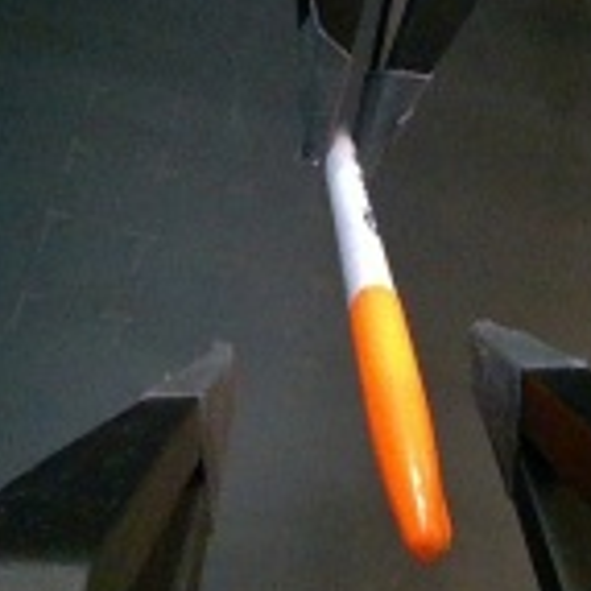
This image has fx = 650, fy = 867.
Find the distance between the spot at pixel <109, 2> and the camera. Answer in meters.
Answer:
0.461m.
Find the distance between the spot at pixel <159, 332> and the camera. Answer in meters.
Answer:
0.348m.
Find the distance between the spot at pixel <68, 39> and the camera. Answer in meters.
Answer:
0.438m.
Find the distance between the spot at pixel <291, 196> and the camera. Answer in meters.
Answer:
0.401m.
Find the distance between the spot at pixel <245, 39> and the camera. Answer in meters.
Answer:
0.462m.
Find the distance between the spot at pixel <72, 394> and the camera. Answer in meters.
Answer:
0.326m.
